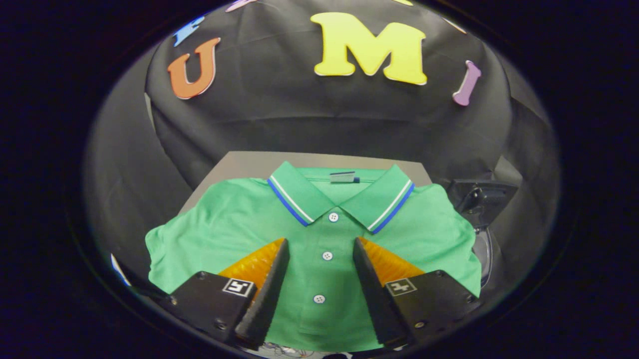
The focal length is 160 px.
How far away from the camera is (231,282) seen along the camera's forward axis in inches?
2.32

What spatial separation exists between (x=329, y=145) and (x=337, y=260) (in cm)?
53.7

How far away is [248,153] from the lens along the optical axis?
0.894ft

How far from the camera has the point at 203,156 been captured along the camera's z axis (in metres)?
0.59

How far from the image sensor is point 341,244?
5.26 inches

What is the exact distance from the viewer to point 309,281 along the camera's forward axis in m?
0.11

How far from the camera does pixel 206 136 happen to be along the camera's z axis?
0.53m

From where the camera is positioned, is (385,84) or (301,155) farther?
(385,84)

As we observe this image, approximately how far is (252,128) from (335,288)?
59.8cm

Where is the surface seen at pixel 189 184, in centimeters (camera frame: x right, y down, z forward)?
(-74.1, 2.0, 64.9)

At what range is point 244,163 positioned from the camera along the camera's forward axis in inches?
9.74

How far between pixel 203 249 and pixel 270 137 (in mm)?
525

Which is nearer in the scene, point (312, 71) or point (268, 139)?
point (312, 71)

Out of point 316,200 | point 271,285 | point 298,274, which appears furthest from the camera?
point 316,200

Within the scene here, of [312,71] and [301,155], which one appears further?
[312,71]

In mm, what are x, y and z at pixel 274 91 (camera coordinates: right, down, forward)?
(-158, -327, 416)

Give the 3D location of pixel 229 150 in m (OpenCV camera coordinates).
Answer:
(-0.402, -0.153, 0.591)

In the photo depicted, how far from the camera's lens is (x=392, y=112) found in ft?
1.58

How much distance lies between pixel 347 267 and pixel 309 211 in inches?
2.73

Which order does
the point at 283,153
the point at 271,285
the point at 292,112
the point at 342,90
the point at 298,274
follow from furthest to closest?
the point at 292,112 → the point at 342,90 → the point at 283,153 → the point at 298,274 → the point at 271,285

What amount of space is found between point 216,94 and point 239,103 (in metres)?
0.11

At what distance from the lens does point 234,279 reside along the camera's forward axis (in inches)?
2.48

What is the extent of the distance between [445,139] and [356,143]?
45.4 cm
